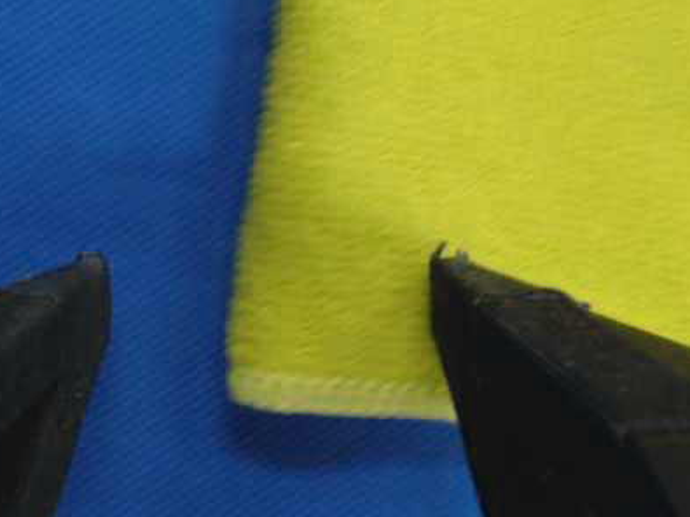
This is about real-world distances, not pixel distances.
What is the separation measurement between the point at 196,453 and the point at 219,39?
6.1cm

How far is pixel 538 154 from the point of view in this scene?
0.551 feet

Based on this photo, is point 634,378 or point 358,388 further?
point 358,388

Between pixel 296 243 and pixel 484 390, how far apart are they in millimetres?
33

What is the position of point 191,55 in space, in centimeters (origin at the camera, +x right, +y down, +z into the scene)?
(-2.3, -3.0, 16.2)

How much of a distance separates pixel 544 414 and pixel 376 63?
0.062 meters

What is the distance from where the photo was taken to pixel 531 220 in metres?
0.167

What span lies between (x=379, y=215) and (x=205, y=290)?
2.8cm

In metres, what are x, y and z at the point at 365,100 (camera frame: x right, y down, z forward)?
(0.003, -0.023, 0.159)

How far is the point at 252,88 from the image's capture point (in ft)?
0.537

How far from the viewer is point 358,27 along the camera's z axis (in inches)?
6.32

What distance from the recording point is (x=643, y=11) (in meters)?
0.173

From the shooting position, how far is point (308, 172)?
157mm

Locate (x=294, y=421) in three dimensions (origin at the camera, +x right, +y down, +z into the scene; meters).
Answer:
(-0.007, 0.024, 0.163)

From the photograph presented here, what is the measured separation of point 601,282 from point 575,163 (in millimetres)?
18

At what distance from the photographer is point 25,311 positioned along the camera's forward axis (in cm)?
12.8

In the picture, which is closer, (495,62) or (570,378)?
(570,378)

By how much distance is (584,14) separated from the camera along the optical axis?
17.1cm

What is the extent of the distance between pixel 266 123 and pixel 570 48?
48 millimetres

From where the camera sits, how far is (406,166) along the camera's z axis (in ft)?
0.526
